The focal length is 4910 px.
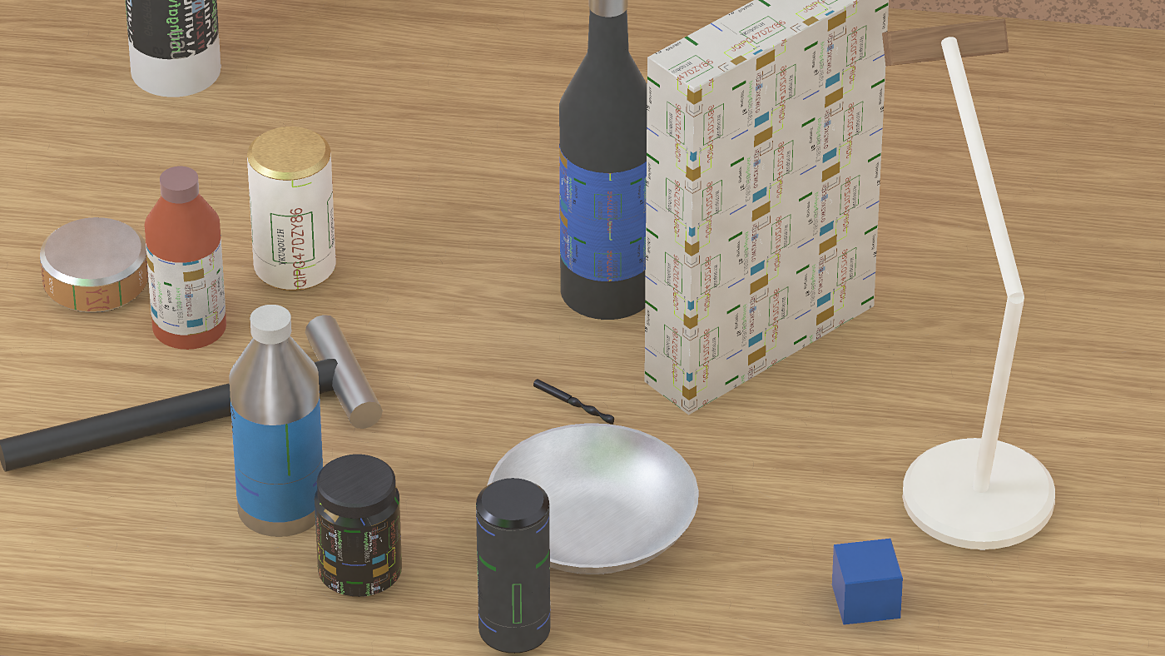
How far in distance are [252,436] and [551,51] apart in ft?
2.111

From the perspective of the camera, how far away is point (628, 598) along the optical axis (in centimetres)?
366.2

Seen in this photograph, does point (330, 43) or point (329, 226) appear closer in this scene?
point (329, 226)

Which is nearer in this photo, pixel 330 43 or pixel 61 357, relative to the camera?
pixel 61 357

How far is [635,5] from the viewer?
13.836 feet

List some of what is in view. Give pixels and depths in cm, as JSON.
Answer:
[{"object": "can", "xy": [291, 208], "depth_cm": 387.0}, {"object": "jar", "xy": [358, 525], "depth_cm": 361.0}]

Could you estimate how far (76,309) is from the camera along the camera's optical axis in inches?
153.77

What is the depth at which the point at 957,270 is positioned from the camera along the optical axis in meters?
3.949

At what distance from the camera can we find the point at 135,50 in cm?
410.9

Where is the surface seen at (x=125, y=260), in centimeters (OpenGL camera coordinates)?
(-36.4, 5.3, -390.5)

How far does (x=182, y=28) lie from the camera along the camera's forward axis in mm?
4077

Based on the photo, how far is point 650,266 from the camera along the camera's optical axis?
3764mm

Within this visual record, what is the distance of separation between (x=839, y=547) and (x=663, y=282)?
26.3 cm

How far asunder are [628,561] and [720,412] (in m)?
0.224

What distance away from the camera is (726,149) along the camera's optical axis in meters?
3.672

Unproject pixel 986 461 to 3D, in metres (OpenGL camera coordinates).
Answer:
(0.304, -0.100, -3.689)

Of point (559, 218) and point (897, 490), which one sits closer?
point (897, 490)

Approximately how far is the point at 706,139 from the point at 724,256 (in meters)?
0.127
